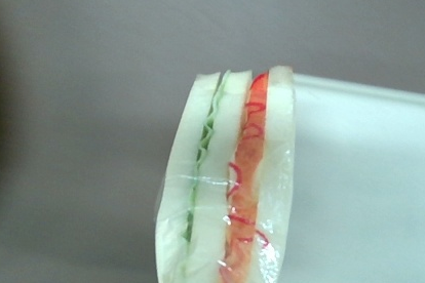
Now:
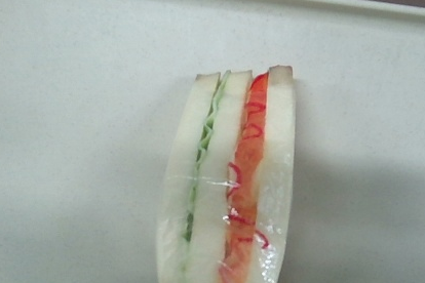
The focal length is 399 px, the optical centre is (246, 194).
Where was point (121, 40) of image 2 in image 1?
[365, 130]
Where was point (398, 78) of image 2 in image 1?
out of view
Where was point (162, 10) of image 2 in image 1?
[397, 112]
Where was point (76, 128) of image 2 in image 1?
[322, 187]
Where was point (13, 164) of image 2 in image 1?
hidden
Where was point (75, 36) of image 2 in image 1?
[333, 126]
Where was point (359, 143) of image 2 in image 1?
out of view
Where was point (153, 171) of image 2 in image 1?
[371, 217]
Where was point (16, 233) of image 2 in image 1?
hidden
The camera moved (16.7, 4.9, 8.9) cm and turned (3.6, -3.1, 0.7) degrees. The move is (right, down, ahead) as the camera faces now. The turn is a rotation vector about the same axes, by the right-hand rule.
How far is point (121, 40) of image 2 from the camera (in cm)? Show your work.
Same point in image 1: (365, 130)
Lens distortion: small
With the camera's turn undone = (365, 130) rotated by (-3.6, 3.1, -0.7) degrees = (387, 153)
Disparity in x = 387 - 121 = 266 px
Pixels from centre = 387 - 246 = 141 px
Depth = (focal length · move right - pixels from centre · move ahead) / disparity = (399 · 16.7 - 141 · 8.9) / 266 = (6663.3 - 1254.9) / 266 = 5408.4 / 266 = 20.3 cm
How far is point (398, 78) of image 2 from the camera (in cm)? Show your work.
Same point in image 1: out of view, so can't triangulate
Estimated depth ≈ 20.0 cm
